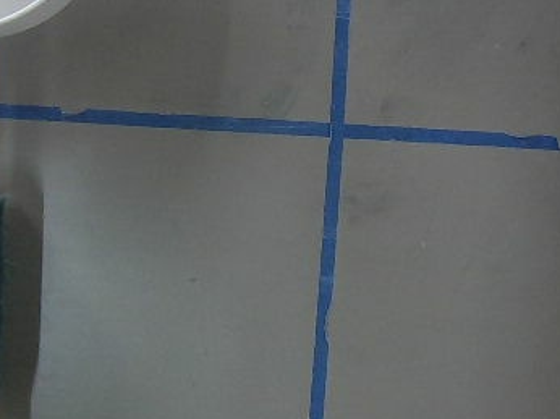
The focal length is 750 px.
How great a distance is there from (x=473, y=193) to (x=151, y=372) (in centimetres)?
25.6

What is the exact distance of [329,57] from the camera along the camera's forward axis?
20.04 inches

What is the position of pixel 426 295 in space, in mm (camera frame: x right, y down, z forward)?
(102, 60, 520)

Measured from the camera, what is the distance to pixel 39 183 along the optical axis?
1.689 feet

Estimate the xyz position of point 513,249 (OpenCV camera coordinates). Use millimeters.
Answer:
(162, 28, 518)

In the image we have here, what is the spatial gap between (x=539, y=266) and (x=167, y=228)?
25.9 centimetres

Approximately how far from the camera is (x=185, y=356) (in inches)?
20.60

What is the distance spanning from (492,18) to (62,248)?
0.335 metres

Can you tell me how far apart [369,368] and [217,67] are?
0.766 feet

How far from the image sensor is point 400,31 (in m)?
0.508

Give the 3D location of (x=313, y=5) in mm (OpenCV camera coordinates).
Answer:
(23, -139, 507)

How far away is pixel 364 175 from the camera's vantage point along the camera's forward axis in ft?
1.688

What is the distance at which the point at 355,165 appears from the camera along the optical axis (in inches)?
20.24

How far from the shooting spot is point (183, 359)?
52.3cm

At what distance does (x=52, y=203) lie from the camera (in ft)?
1.692

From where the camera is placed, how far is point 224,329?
0.522 m

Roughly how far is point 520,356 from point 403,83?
0.679ft

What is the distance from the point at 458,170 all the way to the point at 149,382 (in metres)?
0.260
